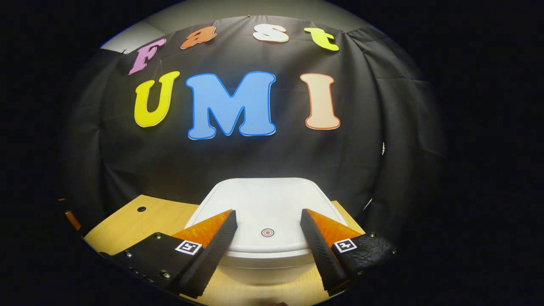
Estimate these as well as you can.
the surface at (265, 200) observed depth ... 20.9 centimetres
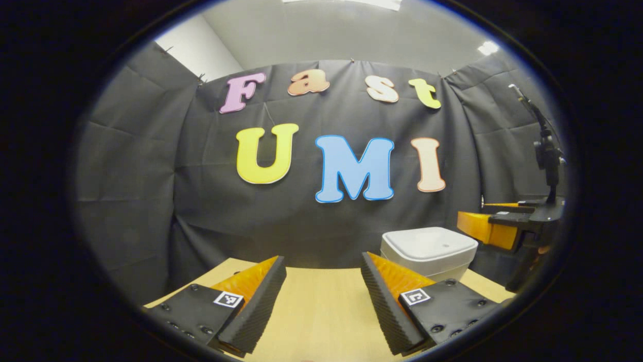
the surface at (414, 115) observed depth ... 66.6 centimetres
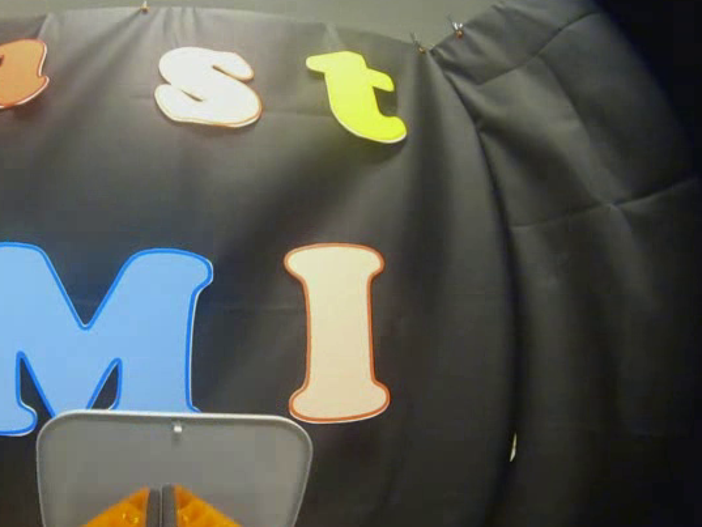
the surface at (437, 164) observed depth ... 79.2 centimetres
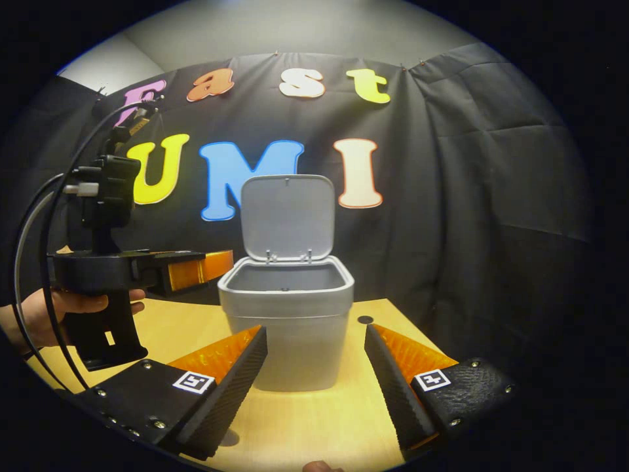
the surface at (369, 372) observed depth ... 36.4 centimetres
